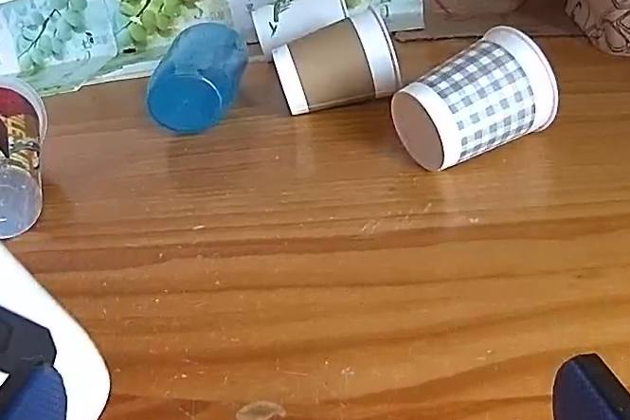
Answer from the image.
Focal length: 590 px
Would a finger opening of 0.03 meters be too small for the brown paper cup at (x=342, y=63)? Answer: Yes.
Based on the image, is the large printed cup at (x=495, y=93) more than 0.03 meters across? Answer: Yes.
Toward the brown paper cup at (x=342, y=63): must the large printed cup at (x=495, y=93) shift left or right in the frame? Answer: Left.
